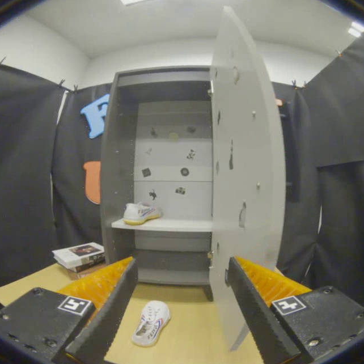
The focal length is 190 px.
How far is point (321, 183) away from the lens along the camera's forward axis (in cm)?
98.1

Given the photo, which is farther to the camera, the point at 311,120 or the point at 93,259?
the point at 311,120

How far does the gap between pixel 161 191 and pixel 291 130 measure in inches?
38.36

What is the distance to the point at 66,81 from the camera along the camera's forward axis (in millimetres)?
1119

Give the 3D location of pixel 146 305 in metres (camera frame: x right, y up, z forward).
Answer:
(-0.110, -0.437, 0.448)

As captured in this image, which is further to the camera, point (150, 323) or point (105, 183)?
point (105, 183)

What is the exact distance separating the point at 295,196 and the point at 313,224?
27.7 centimetres

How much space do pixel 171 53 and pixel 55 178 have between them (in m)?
1.582

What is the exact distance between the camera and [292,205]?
1.034m

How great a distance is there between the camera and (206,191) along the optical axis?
787 mm

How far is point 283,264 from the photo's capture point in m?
1.031

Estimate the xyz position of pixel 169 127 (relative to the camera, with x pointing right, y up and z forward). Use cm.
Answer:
(-5.8, 29.1, 82.4)

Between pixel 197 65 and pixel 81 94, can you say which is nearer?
pixel 197 65

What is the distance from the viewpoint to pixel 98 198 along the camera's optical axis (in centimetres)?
104.3

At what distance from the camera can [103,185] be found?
55.3 cm

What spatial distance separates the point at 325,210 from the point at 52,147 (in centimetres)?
192.3

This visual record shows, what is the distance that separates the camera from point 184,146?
811 mm
